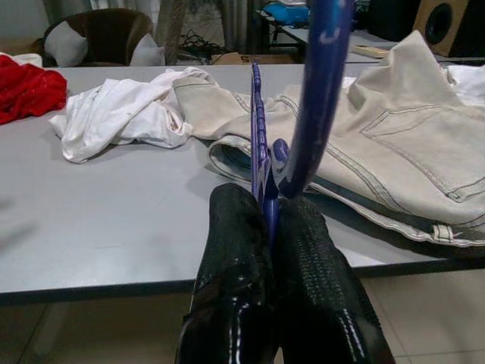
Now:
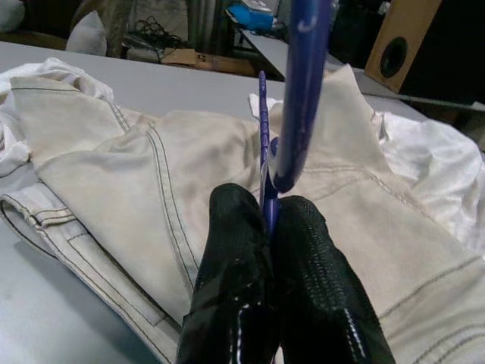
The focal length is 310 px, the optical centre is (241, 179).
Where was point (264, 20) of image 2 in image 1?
[300, 13]
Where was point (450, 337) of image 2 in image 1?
out of view
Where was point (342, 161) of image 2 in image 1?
[422, 103]
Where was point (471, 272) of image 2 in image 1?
out of view
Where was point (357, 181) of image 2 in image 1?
[438, 113]
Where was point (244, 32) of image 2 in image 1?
[283, 27]
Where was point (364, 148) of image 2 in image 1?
[438, 90]
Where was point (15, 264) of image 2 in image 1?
hidden
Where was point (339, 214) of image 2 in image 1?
[430, 134]
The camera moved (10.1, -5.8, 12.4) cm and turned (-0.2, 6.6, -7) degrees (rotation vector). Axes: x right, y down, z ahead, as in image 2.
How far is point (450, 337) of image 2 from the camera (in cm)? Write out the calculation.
In image 1: out of view, so can't triangulate
Estimated depth ≈ 17.0 cm
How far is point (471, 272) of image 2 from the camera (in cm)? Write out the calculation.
In image 1: out of view, so can't triangulate
Estimated depth ≈ 21.2 cm
